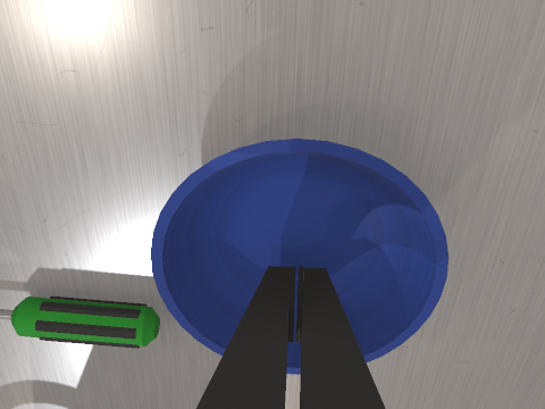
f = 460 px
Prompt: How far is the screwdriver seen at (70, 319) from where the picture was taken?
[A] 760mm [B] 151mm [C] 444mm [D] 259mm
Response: [B] 151mm

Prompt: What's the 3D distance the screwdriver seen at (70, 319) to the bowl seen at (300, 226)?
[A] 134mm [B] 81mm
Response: [B] 81mm

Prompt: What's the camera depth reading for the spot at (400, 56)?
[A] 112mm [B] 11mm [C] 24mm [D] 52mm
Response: [A] 112mm

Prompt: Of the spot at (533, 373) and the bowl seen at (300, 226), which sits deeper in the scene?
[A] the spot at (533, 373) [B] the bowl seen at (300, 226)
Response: [A] the spot at (533, 373)

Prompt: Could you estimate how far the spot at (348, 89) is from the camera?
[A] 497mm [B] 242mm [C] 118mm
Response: [C] 118mm

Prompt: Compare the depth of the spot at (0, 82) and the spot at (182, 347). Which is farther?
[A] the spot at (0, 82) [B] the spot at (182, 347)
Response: [B] the spot at (182, 347)

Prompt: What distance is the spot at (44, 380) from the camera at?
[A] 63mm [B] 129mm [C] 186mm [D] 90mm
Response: [C] 186mm

